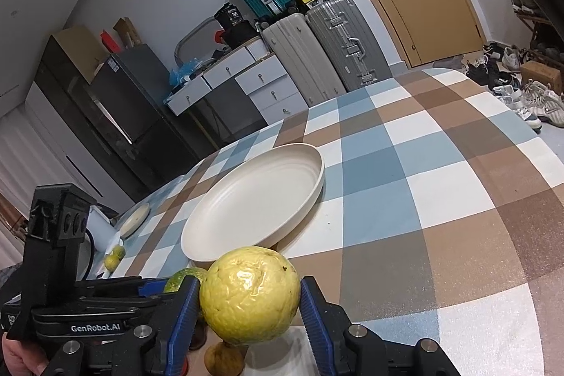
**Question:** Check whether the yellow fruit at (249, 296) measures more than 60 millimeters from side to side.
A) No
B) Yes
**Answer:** A

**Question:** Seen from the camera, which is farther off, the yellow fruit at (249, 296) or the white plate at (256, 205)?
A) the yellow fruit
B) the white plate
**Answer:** B

